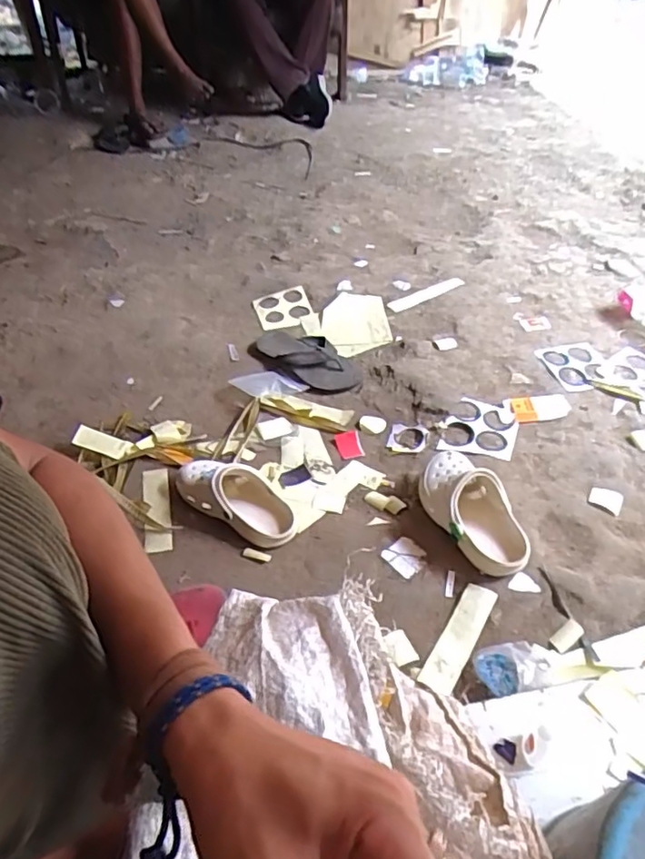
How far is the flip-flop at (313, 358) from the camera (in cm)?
129.9
